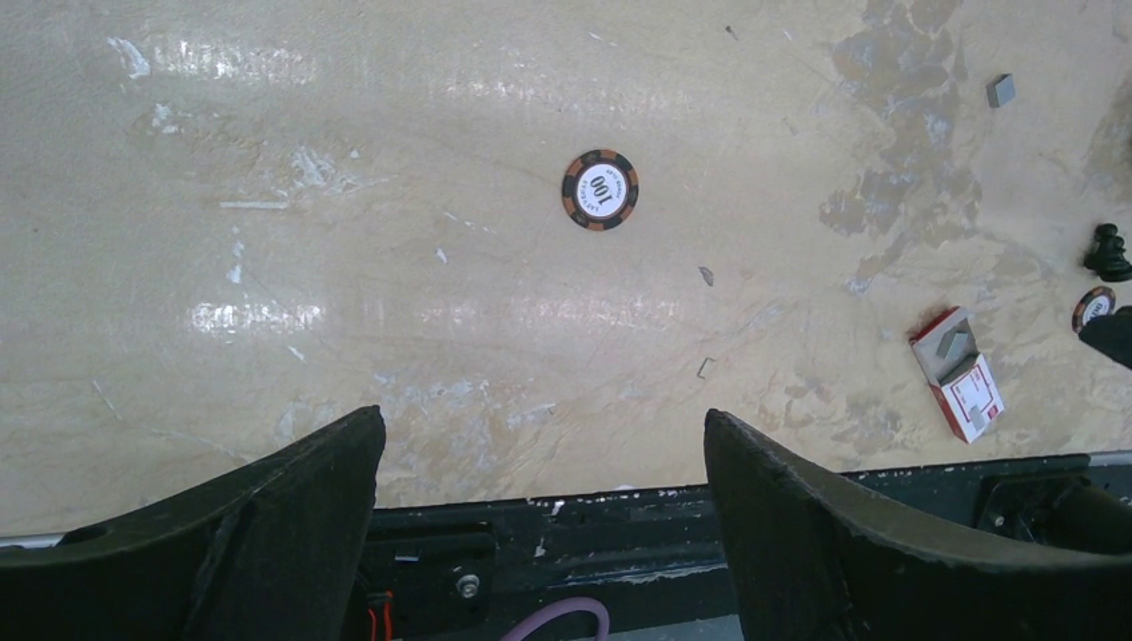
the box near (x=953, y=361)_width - 4.3 cm
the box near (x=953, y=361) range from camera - 40.6 cm
